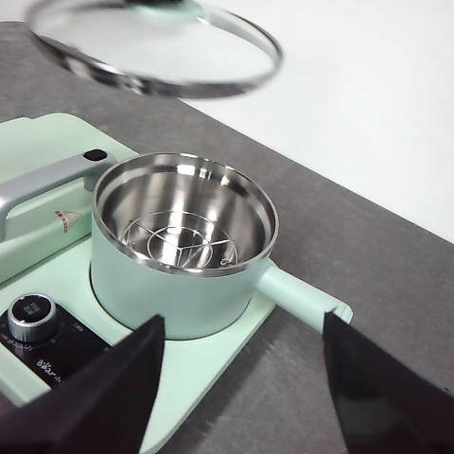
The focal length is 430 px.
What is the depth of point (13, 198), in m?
0.342
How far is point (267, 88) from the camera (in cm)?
74.4
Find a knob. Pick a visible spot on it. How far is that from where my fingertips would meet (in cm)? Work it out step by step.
Where the fingertips would meet: pixel (246, 327), depth ≈ 12.3 cm
Knob: pixel (32, 312), depth ≈ 32.3 cm
Ahead = object depth - fingertip depth = 32.3 - 12.3 = 20.0 cm
Right of the fingertips ≈ -16.0 cm
Down from the fingertips ≈ 3.6 cm
Straight-line distance = √(ahead² + right² + down²) = √(20.0² + (-16.0)² + 3.6²) = 25.9 cm
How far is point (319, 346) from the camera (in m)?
0.463
